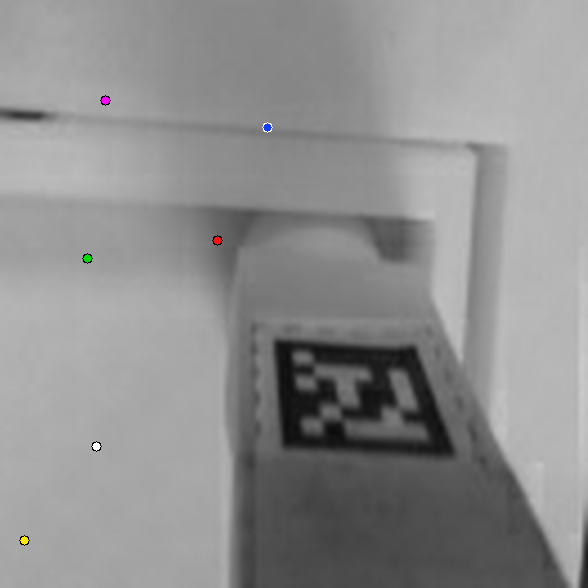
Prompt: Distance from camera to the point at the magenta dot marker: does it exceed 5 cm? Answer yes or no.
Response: Yes.

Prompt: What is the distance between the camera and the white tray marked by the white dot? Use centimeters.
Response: Roughly 14.8 cm.

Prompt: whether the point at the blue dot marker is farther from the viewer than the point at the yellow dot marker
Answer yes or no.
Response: No.

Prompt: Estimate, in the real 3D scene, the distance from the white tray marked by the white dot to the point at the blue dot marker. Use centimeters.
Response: Roughly 5.9 cm.

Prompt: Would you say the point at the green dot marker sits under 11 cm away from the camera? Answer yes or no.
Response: No.

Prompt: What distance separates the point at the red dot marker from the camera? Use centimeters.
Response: Roughly 14.3 cm.

